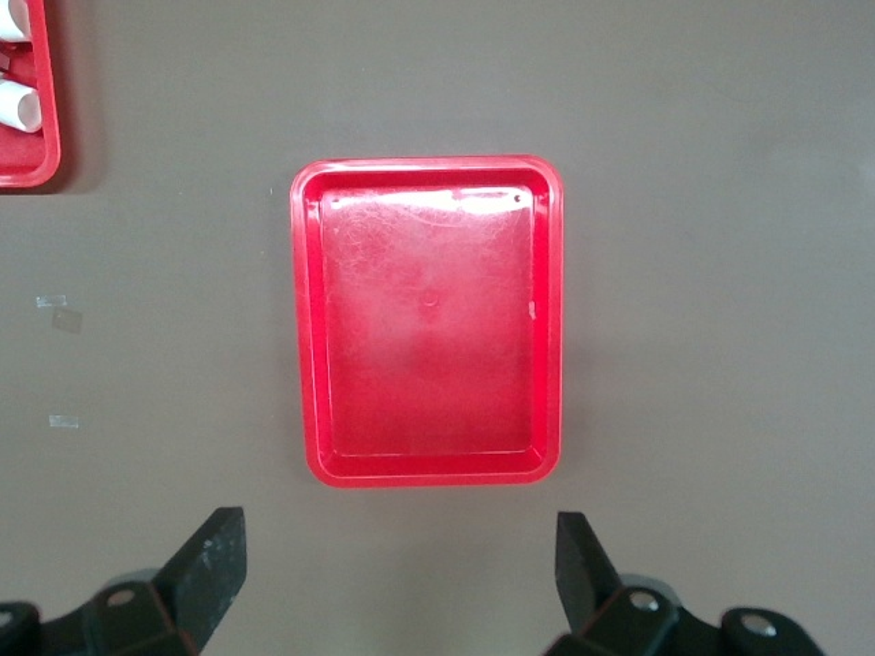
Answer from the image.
[INFO] the plain red tray @ (429, 258) vertical misalignment, end effector frame: 3.5 inches up
[INFO] approach-axis distance from fingertips to the plain red tray @ (429, 258): 15.6 inches
